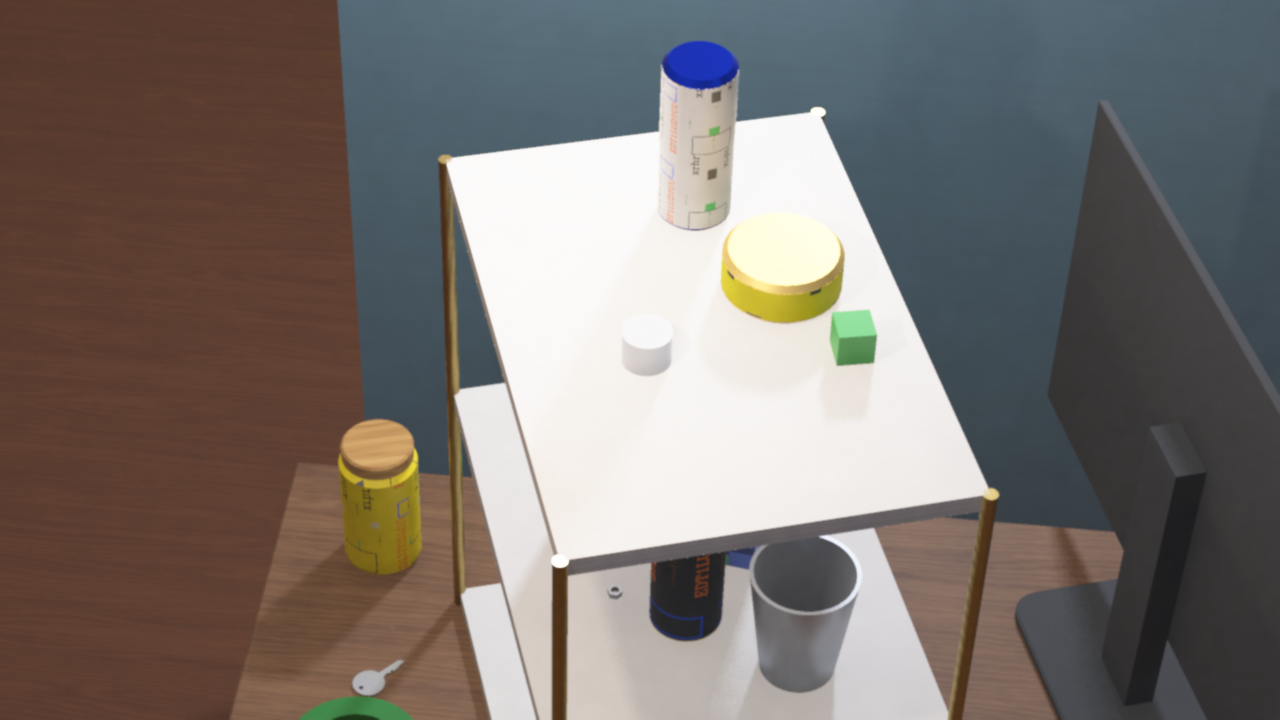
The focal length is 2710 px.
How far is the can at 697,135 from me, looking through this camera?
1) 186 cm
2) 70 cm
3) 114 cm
1)
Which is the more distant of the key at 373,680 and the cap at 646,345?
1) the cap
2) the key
2)
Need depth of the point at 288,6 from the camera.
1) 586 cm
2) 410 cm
2)
